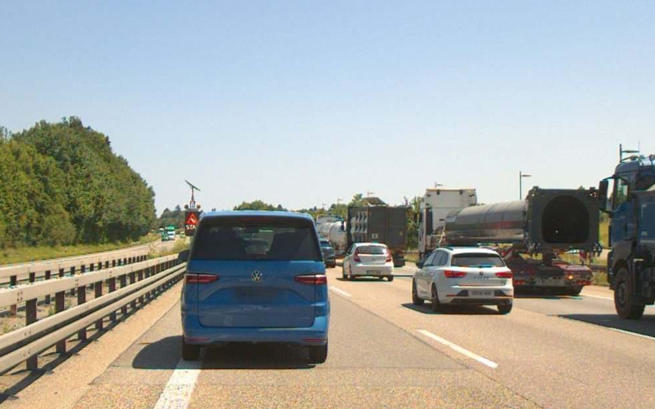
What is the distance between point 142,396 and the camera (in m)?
10.3

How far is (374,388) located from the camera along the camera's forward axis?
1125cm

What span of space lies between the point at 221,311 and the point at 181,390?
1954 millimetres

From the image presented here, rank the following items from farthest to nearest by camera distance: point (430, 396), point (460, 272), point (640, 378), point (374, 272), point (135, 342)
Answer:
point (374, 272) > point (460, 272) > point (135, 342) > point (640, 378) > point (430, 396)

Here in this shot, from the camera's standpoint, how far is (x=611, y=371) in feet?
42.4

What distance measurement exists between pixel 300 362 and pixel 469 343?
390 centimetres

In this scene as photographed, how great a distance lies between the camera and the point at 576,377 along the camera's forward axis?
1229cm

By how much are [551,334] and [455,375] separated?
241 inches

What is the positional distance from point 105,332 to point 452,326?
6.35 meters

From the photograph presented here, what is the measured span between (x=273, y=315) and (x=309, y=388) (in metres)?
1.77

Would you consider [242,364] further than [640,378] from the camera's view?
Yes

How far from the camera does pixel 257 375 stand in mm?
12166

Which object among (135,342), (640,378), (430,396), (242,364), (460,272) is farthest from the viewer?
(460,272)

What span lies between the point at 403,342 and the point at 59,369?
5780mm

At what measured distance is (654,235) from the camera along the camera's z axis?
843 inches

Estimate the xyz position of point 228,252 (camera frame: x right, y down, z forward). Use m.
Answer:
(-1.19, 0.56, 12.85)

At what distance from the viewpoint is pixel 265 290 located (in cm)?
1277

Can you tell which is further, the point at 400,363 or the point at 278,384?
the point at 400,363

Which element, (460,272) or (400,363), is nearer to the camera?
(400,363)

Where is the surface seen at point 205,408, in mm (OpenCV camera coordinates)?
(-1122, 1784, 9715)

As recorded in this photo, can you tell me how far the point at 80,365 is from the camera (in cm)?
1297

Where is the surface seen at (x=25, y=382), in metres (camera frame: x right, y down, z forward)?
(-3.27, 1.84, 11.33)

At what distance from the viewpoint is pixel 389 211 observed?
66.9 metres
